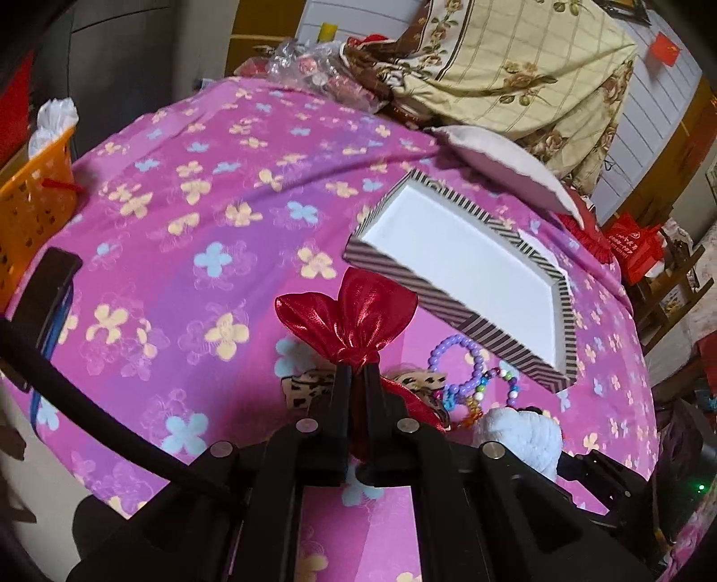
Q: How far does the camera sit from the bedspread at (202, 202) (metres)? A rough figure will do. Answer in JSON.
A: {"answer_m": 0.27}
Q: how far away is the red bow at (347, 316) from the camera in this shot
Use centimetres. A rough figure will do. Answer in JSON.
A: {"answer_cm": 14}
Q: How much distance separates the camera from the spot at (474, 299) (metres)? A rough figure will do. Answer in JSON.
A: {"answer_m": 0.33}
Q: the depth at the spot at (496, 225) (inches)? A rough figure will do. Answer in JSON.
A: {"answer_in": 16}
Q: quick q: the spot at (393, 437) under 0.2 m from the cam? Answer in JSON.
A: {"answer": true}
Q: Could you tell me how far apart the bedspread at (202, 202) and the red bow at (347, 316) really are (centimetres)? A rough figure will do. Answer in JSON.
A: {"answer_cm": 25}
